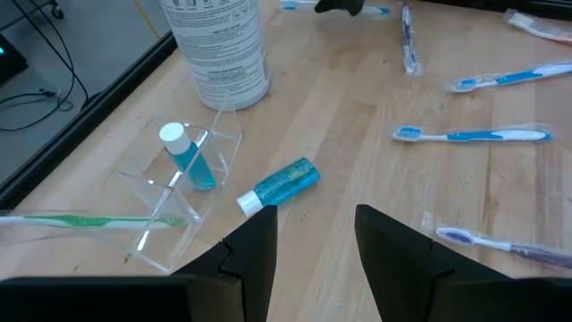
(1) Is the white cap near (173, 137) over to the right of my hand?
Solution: no
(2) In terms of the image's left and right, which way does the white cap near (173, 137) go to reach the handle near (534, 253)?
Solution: right
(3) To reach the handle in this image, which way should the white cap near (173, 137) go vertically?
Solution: down
